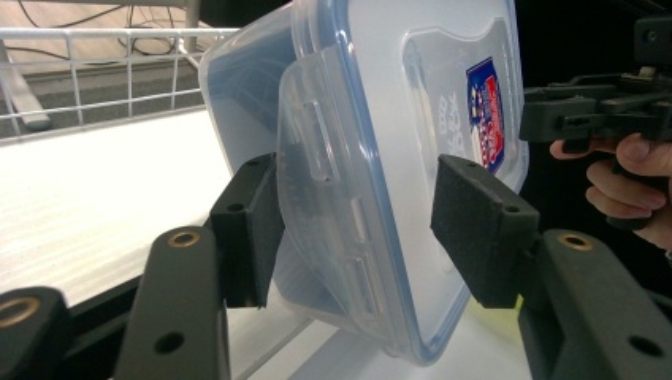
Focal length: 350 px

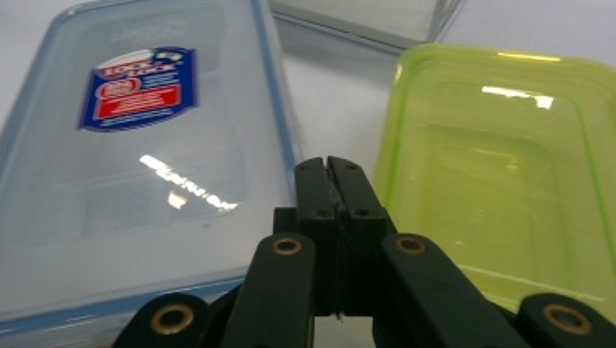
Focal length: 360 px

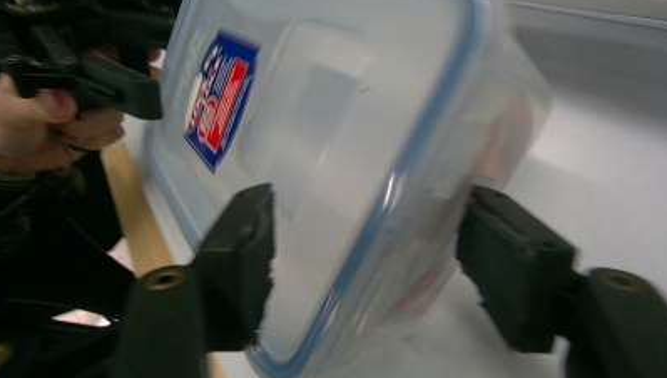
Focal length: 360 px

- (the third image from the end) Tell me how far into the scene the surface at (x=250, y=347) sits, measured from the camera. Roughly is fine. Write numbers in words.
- Twelve inches
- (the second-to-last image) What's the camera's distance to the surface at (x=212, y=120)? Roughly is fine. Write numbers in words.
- Six inches
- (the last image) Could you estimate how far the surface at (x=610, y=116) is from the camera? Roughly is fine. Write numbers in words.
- Six inches
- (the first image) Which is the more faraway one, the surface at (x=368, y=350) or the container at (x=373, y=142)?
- The surface at (x=368, y=350)
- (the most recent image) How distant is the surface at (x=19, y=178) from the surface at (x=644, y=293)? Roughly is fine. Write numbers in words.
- Fifteen inches
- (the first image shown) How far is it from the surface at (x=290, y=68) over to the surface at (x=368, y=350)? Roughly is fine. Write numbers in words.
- Thirteen inches
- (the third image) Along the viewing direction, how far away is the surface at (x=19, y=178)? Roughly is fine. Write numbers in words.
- Eleven inches
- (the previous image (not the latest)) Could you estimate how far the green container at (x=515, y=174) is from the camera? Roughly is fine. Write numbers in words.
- Eight inches
